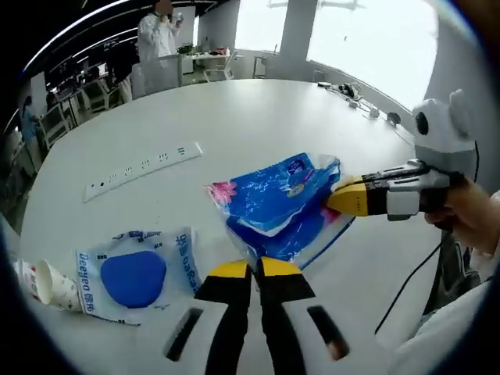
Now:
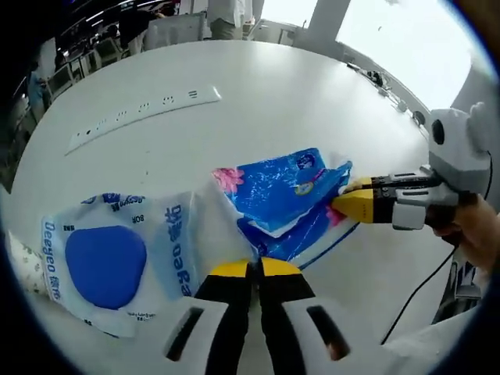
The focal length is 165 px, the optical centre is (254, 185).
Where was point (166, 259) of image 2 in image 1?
[180, 267]
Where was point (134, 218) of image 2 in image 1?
[155, 245]
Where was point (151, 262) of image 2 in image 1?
[169, 272]
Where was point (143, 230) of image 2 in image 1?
[162, 251]
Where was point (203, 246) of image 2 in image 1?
[202, 258]
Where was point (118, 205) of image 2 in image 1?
[142, 238]
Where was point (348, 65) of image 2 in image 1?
[319, 84]
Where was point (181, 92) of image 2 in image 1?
[172, 149]
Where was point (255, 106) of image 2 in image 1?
[229, 155]
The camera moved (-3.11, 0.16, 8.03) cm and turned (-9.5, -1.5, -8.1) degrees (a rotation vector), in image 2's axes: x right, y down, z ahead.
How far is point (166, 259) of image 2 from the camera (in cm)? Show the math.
Match in image 1: (180, 267)
Lens distortion: too large to triangulate
Estimated depth ≈ 10.2 cm
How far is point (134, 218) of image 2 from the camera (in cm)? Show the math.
Match in image 1: (155, 245)
Lens distortion: too large to triangulate
Estimated depth ≈ 11.1 cm
